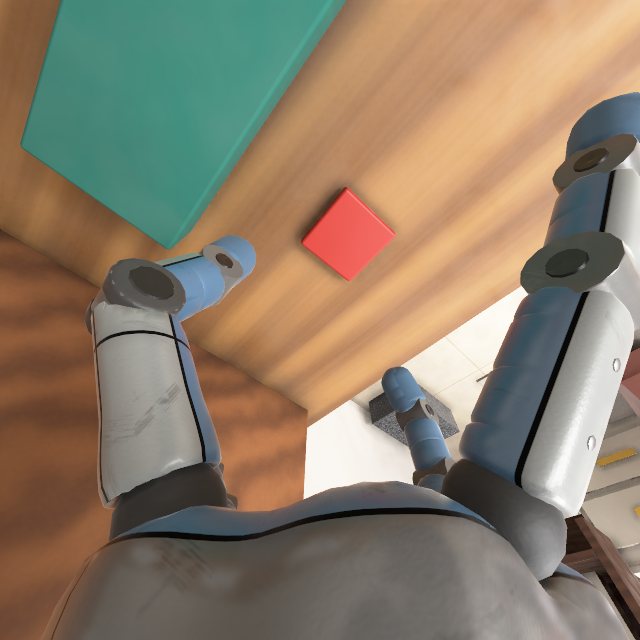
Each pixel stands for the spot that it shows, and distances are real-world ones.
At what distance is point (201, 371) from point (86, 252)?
11.4 centimetres

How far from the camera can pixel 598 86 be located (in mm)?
147

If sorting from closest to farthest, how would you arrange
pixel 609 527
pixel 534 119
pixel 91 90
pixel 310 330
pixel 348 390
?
pixel 91 90, pixel 534 119, pixel 310 330, pixel 348 390, pixel 609 527

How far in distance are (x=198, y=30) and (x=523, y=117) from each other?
16.0 cm

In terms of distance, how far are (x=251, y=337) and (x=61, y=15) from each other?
7.41 inches

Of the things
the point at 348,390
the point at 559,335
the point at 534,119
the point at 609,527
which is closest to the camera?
the point at 559,335

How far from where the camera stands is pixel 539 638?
0.086 ft

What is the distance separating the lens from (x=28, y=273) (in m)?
0.19

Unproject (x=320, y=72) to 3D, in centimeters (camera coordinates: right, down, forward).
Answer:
(0.0, -12.3, 14.5)

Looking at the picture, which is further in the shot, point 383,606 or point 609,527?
point 609,527

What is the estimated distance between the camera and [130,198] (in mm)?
137

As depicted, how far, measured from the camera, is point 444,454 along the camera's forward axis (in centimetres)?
11.3

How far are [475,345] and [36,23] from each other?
1397 millimetres

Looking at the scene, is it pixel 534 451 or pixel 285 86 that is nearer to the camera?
pixel 534 451

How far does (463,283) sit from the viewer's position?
212mm

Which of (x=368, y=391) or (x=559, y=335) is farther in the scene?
(x=368, y=391)

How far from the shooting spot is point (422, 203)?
180mm

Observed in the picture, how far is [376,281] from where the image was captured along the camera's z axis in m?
0.21

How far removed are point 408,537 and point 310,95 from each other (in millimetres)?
184

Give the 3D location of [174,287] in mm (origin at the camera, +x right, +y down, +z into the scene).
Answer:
(-32, -7, 65)

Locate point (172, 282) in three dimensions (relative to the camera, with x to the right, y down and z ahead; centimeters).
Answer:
(-3.3, -0.8, 6.5)

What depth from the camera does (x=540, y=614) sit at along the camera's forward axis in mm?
28

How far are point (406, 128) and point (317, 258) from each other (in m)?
0.09
